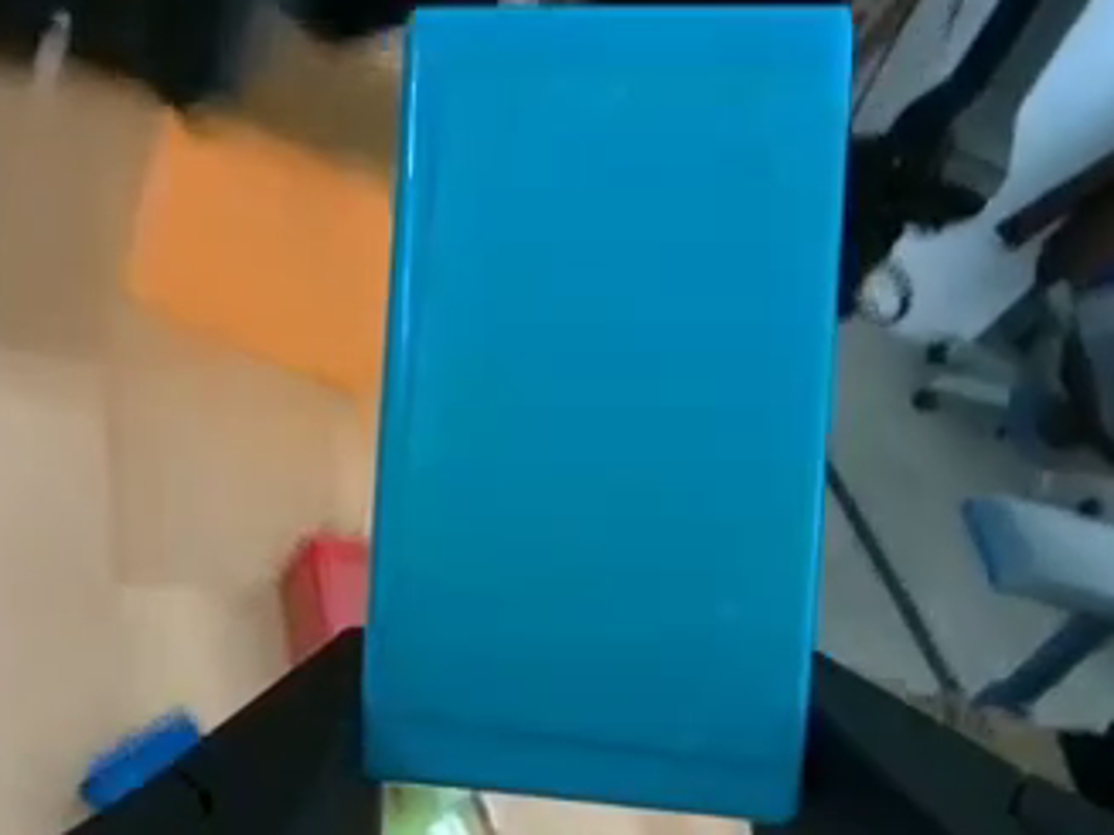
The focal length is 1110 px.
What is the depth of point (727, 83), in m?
0.084
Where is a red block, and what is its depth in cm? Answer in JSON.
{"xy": [325, 574], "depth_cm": 36.8}
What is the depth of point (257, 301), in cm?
44.0
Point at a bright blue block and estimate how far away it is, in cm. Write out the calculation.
Location: (621, 172)
Endpoints: (578, 795), (633, 10)
Apparent size = √((633 − 578)² + (795 − 10)²) = 787 px
Real size ≈ 6.1 cm
Distance from the camera = focal length × real size / apparent size = 1110 × 6.1 / 787 = 8.6 cm
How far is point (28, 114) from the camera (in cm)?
49.0
